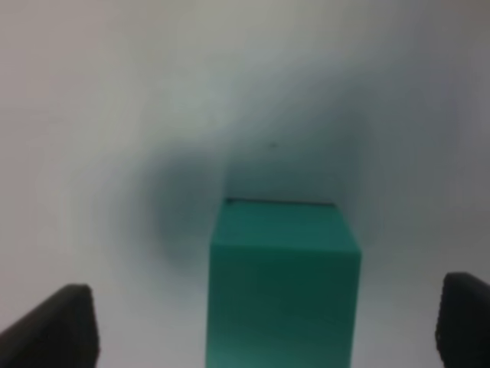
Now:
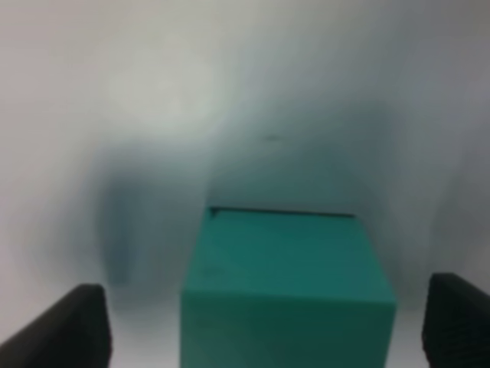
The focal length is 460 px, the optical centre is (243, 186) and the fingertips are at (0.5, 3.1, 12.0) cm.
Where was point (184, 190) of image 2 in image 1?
[207, 184]
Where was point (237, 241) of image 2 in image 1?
[246, 220]
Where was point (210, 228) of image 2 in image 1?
[226, 211]
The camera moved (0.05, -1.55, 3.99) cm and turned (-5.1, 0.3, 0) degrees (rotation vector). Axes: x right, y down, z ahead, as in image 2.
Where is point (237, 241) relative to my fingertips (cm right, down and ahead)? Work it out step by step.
In image 1: (246, 220)
Lens distortion: small
Without the rotation = (246, 220) rotated by (5.1, -0.3, 0) degrees = (244, 179)
Shift in y = 179 − 241 = -62 px
Pixels from centre = 179 − 186 = -7 px
Depth = (focal length × move down − pixels from centre × move ahead) / shift = (460 × (-1.55) − (-7) × 3.99) / (-62) = (-713 − (-27.93)) / (-62) = -685.07 / (-62) = 11.0 cm
Right of the camera = (x − centre x) × depth / focal length = (237 − 243) × 11.0 / 460 = -0.1 cm
Down from the camera = (y − centre y) × depth / focal length = (241 − 186) × 11.0 / 460 = 1.3 cm
Offset = (right, down, depth) − fingertips = (-0.1, 1.3, 11.0) − (0.5, 3.1, 12.0) = (-0.6, -1.8, -1.0) cm
Is that point where the fingertips would close? no
